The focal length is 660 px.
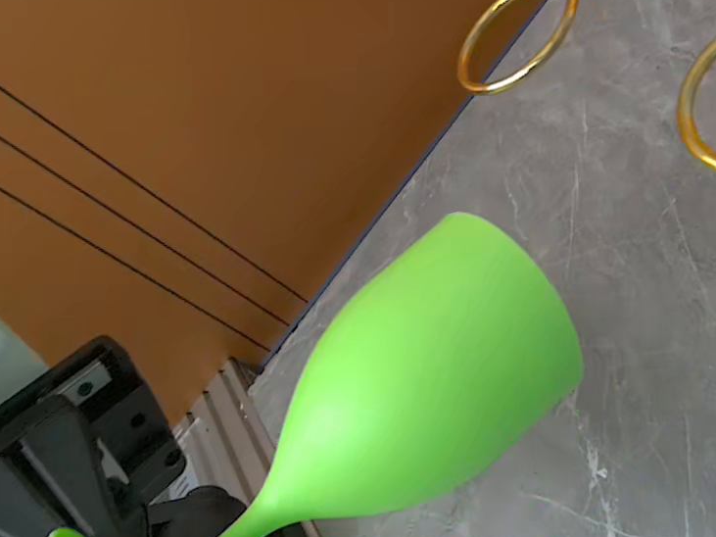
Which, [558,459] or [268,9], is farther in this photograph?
[268,9]

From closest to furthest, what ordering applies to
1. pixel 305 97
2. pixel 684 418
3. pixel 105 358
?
pixel 105 358 → pixel 684 418 → pixel 305 97

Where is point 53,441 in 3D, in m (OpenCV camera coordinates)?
(-0.108, 0.058, 0.266)

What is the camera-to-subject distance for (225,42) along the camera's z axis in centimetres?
68.8

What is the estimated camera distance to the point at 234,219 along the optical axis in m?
0.765

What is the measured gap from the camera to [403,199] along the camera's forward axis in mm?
755

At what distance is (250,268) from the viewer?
800mm

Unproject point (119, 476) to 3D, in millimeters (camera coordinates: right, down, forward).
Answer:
(-98, 81, 305)

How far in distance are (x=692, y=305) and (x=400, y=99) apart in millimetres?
442

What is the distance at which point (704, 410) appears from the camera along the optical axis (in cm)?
41.0

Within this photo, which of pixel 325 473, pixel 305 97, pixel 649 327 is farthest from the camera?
pixel 305 97

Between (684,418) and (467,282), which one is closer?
(467,282)

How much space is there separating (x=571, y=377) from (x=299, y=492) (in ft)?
0.329

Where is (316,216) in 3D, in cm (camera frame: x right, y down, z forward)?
(-4.4, -6.1, 80.3)

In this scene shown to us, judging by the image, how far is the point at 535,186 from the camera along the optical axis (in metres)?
0.618

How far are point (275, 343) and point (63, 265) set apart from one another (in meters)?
0.249

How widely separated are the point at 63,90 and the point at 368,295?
1.697ft

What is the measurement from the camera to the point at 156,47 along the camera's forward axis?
66.8cm

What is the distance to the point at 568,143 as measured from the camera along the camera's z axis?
2.013ft

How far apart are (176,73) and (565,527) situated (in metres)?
0.530

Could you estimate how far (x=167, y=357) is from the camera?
2.634ft

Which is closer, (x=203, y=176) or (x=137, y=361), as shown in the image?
(x=203, y=176)

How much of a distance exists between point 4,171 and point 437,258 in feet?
1.829
